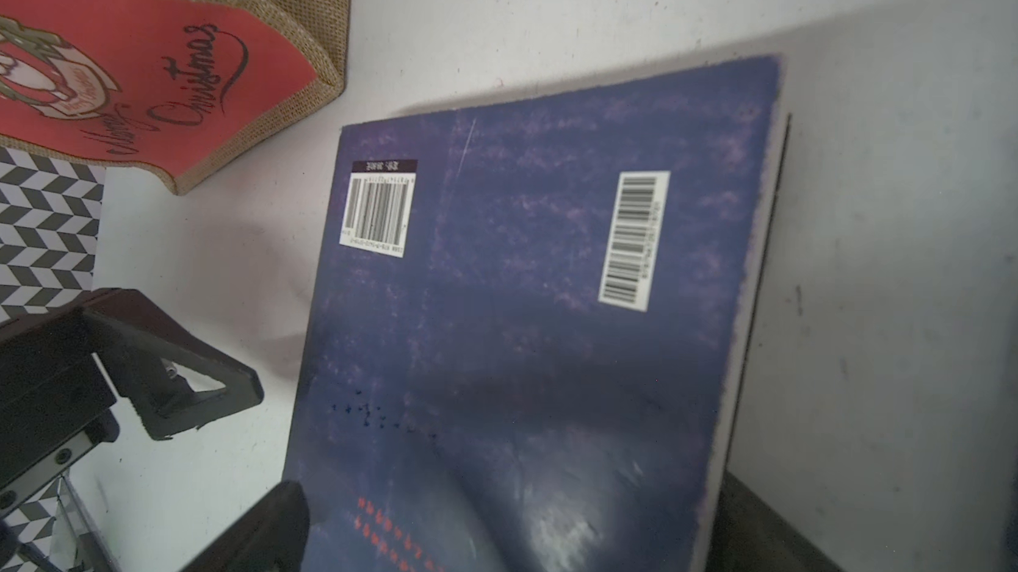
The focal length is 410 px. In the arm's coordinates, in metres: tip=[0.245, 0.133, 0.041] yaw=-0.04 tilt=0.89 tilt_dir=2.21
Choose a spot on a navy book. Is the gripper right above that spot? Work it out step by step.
Navy book: at (544, 243)
Spot straight below the gripper: (473, 492)
Error right in the image: about 0.020 m
Error up in the image: about 0.055 m
Image right, in the arm's axes = (cos(yaw), sin(yaw)) = (cos(-0.04), sin(-0.04)) = (0.999, -0.040)
Image up, in the arm's axes = (-sin(yaw), cos(yaw)) = (0.040, 0.999)
Move = error right * image right + error up * image up = 0.020 * (0.999, -0.040) + 0.055 * (0.040, 0.999) = (0.022, 0.054) m
Target = tip + move = (0.245, 0.133) + (0.022, 0.054) = (0.267, 0.187) m
Length of the move = sqrt(0.022^2 + 0.054^2) = 0.058 m
Lined up (within 0.02 m)? 0.058 >= 0.02, so no
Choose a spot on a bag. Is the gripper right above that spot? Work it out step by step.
Bag: at (116, 25)
Spot straight below the gripper: (473, 492)
Error right in the image: about -0.143 m
Error up in the image: about 0.153 m
Image right, in the arm's axes = (cos(yaw), sin(yaw)) = (cos(-0.04), sin(-0.04)) = (0.999, -0.040)
Image up, in the arm's axes = (-sin(yaw), cos(yaw)) = (0.040, 0.999)
Move = error right * image right + error up * image up = -0.143 * (0.999, -0.040) + 0.153 * (0.040, 0.999) = (-0.137, 0.159) m
Target = tip + move = (0.245, 0.133) + (-0.137, 0.159) = (0.108, 0.292) m
Length of the move = sqrt((-0.137)^2 + 0.159^2) = 0.210 m
Lined up (within 0.02 m)? 0.210 >= 0.02, so no
